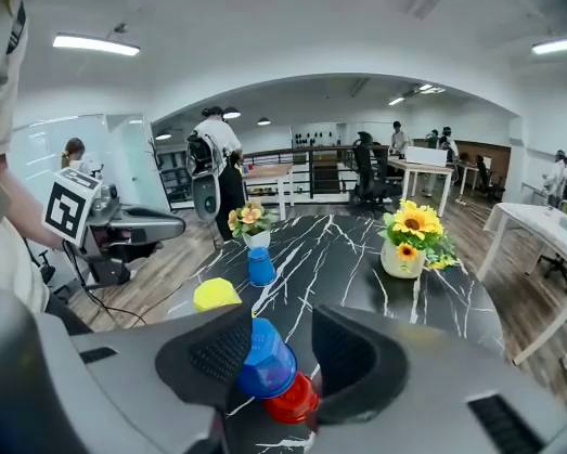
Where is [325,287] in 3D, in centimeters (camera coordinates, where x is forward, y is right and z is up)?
(36.4, 9.8, -14.1)

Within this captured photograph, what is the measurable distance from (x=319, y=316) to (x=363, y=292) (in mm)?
294

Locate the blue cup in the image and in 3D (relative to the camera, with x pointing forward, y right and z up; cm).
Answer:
[263, 357], at (10.9, -1.5, -10.3)

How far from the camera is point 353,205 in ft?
8.487

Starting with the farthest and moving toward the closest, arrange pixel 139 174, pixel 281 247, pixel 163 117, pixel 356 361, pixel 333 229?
1. pixel 139 174
2. pixel 163 117
3. pixel 333 229
4. pixel 281 247
5. pixel 356 361

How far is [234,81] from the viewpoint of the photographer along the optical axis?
7.126 feet

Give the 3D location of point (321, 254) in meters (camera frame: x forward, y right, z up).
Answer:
(0.474, 0.112, -0.080)

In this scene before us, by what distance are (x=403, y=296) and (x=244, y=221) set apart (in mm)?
436

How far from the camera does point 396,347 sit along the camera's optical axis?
0.050 m

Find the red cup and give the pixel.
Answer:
(291,399)

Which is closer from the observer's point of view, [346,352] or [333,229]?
[346,352]

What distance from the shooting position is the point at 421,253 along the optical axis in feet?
1.009

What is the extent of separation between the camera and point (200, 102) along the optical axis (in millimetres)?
2465

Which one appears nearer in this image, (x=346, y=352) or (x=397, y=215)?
(x=346, y=352)

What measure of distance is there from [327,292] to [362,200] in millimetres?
2363

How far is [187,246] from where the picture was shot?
2089mm

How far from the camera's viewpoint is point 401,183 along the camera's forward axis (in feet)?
6.610

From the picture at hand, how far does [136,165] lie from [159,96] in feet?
5.402

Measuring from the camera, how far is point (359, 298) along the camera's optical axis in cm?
32.2
